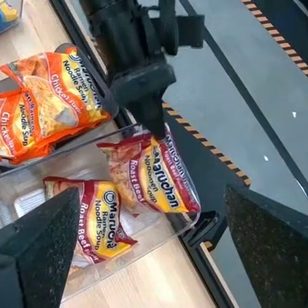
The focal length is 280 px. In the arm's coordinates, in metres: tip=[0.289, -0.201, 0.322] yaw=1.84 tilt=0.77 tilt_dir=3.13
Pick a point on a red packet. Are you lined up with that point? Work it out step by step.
Red packet: pixel (157, 174)
Where the gripper would land if lowered vertically: (73, 245)
Offset right in the picture ≈ 0.083 m
Offset up in the picture ≈ 0.078 m
Picture right, in the arm's axes = (cos(yaw), sin(yaw)) = (cos(1.84), sin(1.84)) = (-0.266, 0.964)
Picture up, in the arm's axes = (-sin(yaw), cos(yaw)) = (-0.964, -0.266)
Move = offset right · picture right + offset up · picture up = 0.083 · (-0.266, 0.964) + 0.078 · (-0.964, -0.266) = (-0.097, 0.059) m
Target = tip + move = (0.289, -0.201) + (-0.097, 0.059) = (0.192, -0.142) m
Distance to move = √((-0.097)² + 0.059²) = 0.114 m
Lined up (within 0.02 m)? 0.114 ≥ 0.02, so no
